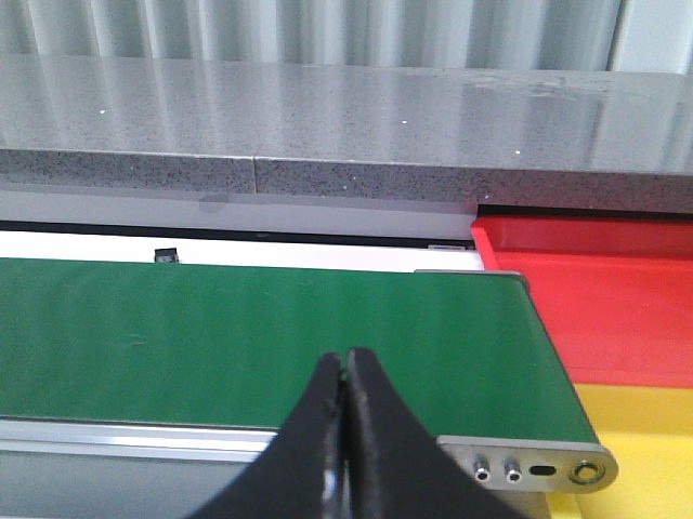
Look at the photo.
Query: am i right that the surface at (183, 336) is further from camera than the surface at (218, 191)
Answer in JSON.
Result: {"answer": false}
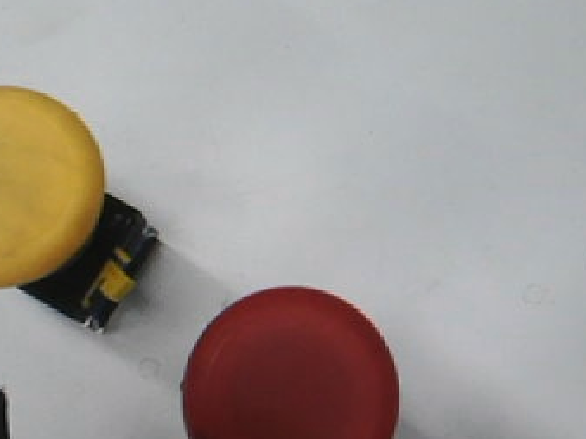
Query: am i right that the surface at (108, 120) is further from camera than the surface at (282, 360)
Answer in JSON.
Result: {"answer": true}
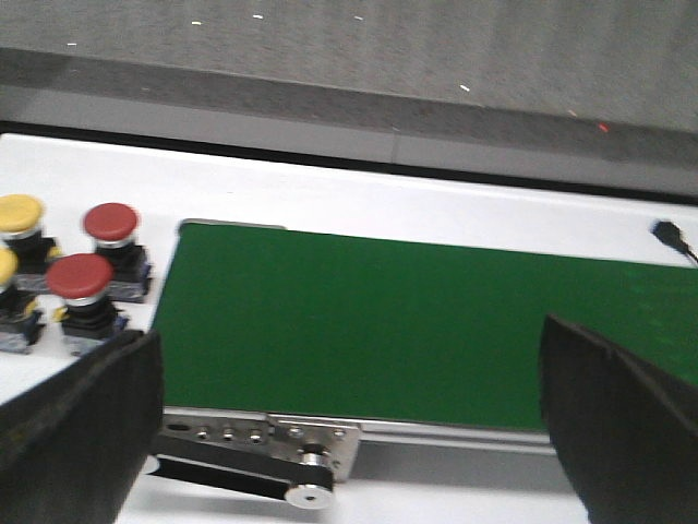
Query: am i right that the surface at (291, 394) is further from camera than the surface at (612, 127)
Answer in JSON.
Result: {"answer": false}
